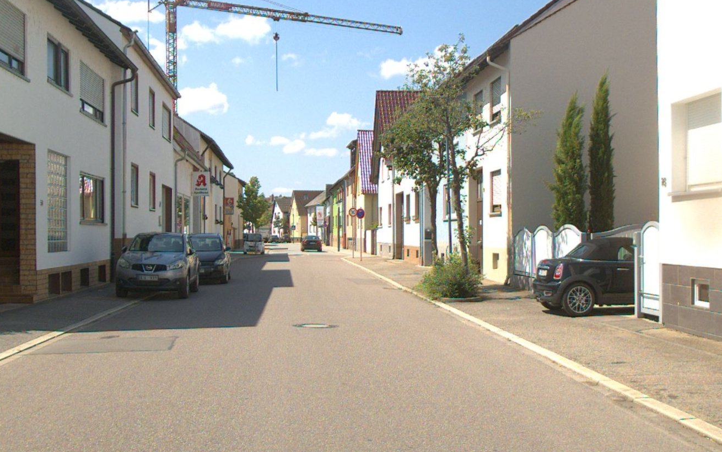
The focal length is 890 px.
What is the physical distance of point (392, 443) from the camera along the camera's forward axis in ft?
21.7

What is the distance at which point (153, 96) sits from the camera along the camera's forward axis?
34163mm

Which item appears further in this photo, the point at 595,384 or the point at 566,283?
the point at 566,283

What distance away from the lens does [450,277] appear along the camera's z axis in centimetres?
2122

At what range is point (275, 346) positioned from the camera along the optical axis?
1191 centimetres

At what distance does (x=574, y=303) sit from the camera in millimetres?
16987

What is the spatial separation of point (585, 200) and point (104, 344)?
16958 mm

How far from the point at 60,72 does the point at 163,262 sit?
5012 millimetres

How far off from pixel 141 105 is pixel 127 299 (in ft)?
37.9

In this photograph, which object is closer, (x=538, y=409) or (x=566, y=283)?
(x=538, y=409)

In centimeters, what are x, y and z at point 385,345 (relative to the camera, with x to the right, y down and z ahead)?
(33, 157, 1224)

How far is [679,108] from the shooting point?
14.0 meters

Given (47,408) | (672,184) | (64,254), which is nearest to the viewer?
(47,408)

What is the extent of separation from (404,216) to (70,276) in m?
27.6

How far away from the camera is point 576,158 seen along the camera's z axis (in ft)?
76.9

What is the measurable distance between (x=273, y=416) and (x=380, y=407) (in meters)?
1.00

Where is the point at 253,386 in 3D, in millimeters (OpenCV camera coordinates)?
(-1079, 1531, 8906)

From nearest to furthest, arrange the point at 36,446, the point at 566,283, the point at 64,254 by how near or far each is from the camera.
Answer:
the point at 36,446 < the point at 566,283 < the point at 64,254

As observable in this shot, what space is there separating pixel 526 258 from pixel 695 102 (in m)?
11.3

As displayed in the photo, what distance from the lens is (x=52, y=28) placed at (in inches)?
802

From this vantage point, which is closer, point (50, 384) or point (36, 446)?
point (36, 446)

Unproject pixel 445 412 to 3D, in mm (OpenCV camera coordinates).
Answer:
(723, 1519, 7623)

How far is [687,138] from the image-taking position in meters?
13.9
